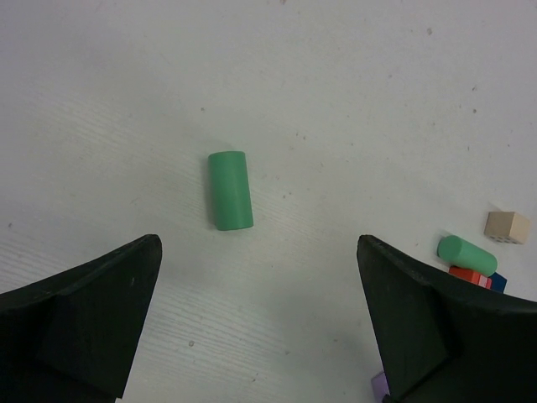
**In top-left-origin pixel coordinates, would checking whether the y of the smooth pale-green cylinder at (228,172) is below the y of the red block at (468,273) numerically return true?
A) yes B) no**
A) yes

**If I tell someone standing where the camera is to look right of the red block at (468,273) to find the smooth pale-green cylinder at (228,172), is that correct advice?
A) no B) yes**
A) no

**Scanning this photo from bottom to top, which do you reach first, the red block at (468,273) or the smooth pale-green cylinder at (228,172)?
A) the smooth pale-green cylinder B) the red block**
B) the red block

**Would moving the gripper leftward in the image take it from the smooth pale-green cylinder at (228,172) toward the red block at (468,273)?
A) no B) yes**
A) no

